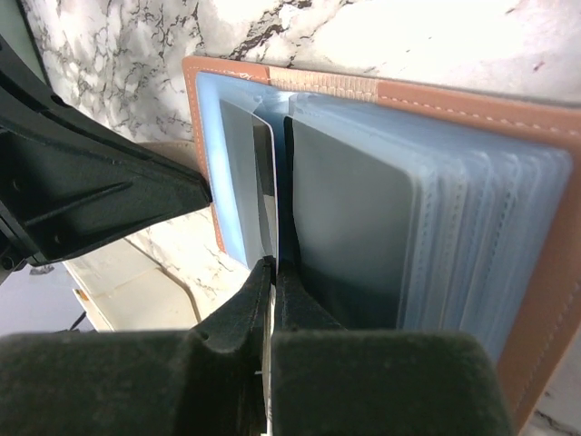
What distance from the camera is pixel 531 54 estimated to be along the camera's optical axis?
2.72 inches

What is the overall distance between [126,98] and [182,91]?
8.0cm

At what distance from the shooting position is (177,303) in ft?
0.94

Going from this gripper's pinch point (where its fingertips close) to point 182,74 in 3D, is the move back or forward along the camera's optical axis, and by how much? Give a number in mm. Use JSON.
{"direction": "forward", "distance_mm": 18}

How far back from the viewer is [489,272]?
7.2 centimetres

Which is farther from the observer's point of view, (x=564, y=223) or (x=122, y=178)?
(x=122, y=178)

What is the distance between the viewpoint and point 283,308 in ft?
0.30

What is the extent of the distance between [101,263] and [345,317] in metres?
0.30

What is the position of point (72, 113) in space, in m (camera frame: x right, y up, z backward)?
(-0.105, 0.051, -0.167)

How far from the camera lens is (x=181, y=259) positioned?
0.28 meters

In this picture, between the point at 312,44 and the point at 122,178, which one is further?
the point at 122,178

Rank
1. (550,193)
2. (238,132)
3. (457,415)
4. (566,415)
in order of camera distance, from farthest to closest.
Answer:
(238,132) > (566,415) > (550,193) > (457,415)

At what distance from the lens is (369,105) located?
0.309 feet

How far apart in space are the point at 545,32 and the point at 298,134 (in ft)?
0.19

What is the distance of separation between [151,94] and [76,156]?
6.4 centimetres

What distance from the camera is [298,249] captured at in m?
0.12

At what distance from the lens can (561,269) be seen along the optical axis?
2.79 inches

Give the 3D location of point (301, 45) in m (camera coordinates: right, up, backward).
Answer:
(0.003, 0.054, -0.110)

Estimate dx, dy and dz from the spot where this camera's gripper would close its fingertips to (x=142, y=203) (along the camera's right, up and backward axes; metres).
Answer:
(-0.069, 0.028, -0.025)

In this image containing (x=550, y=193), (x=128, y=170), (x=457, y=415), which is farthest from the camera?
(x=128, y=170)

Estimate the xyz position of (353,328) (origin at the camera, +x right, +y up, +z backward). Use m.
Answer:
(0.018, -0.031, -0.104)

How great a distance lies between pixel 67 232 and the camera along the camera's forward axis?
174 millimetres

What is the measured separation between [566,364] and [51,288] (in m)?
0.92

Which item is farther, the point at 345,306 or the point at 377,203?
the point at 345,306

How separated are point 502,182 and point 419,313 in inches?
1.33

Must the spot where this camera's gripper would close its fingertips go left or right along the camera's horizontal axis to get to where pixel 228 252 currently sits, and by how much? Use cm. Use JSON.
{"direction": "left", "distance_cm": 2.8}

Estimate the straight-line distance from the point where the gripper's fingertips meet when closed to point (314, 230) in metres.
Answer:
0.05
